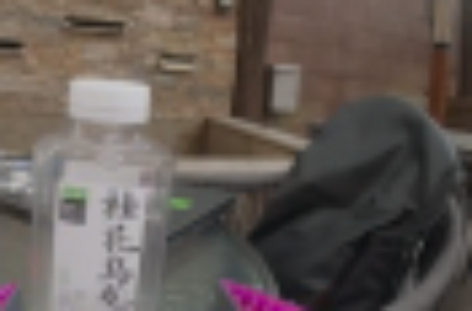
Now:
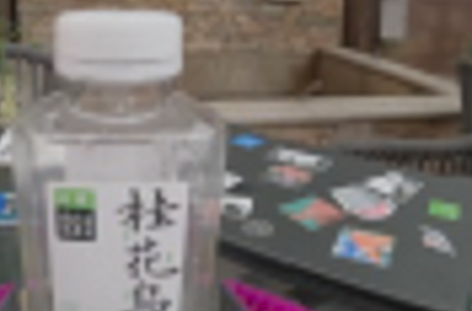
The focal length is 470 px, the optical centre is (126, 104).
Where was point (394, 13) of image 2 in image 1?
[286, 85]
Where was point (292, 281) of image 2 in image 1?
hidden
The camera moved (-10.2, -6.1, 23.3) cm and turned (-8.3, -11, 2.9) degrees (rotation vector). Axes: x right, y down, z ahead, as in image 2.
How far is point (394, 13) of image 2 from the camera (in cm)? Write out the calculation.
Same point in image 1: (286, 85)
Lens distortion: too large to triangulate
Depth by eye ~ 366.5 cm
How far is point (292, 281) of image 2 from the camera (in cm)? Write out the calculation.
Same point in image 1: hidden, so can't triangulate
Depth by eye ~ 30.0 cm
